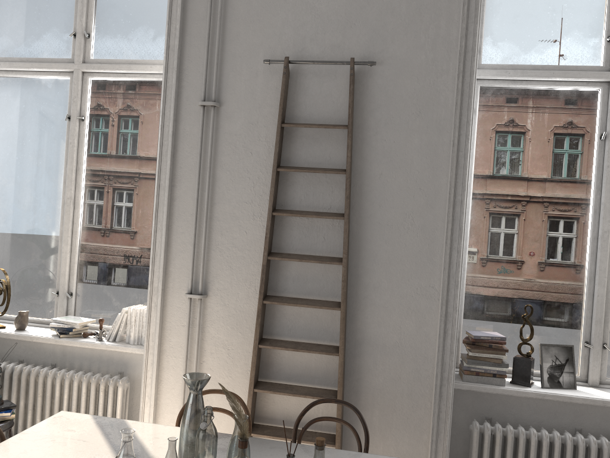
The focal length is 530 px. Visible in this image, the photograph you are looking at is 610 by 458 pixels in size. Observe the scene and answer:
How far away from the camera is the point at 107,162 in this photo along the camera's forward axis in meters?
3.88

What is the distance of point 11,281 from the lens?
158 inches

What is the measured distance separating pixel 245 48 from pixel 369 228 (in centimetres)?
131

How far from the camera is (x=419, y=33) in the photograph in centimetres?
301

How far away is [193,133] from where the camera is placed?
323 cm

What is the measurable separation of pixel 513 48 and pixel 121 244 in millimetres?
3010

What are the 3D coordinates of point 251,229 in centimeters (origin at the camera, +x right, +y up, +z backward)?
(-32, 3, -317)

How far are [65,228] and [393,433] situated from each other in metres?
2.70

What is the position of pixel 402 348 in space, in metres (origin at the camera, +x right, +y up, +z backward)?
(0.56, -0.66, -3.02)

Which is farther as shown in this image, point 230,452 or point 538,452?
point 538,452

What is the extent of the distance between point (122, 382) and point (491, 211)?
2.64 meters

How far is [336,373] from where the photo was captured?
10.1 feet

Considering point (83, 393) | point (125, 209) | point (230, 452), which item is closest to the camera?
point (230, 452)

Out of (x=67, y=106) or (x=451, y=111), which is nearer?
(x=451, y=111)

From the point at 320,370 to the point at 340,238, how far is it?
78cm

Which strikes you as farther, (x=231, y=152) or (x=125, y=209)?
(x=125, y=209)

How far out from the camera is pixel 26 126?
157 inches

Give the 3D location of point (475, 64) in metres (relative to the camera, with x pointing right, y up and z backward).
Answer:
(0.95, 0.94, -2.95)

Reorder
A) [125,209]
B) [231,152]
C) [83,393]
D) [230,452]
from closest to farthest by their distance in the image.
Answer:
[230,452] < [231,152] < [83,393] < [125,209]

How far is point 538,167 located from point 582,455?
1711 millimetres

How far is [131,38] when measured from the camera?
12.6 ft

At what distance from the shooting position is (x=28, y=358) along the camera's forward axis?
3.72 m

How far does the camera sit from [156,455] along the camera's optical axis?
2286 millimetres
